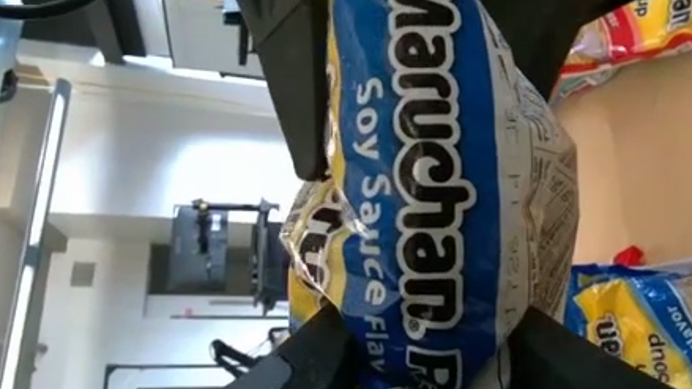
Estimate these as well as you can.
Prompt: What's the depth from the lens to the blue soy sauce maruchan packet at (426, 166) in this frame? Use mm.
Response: 73

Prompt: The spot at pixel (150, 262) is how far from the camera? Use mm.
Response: 3572

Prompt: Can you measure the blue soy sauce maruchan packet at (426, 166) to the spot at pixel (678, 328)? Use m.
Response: 0.255

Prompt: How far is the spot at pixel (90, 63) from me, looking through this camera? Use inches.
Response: 145.9

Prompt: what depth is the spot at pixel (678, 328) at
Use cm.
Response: 25.4

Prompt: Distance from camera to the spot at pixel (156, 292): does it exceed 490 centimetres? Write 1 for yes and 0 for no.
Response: 0

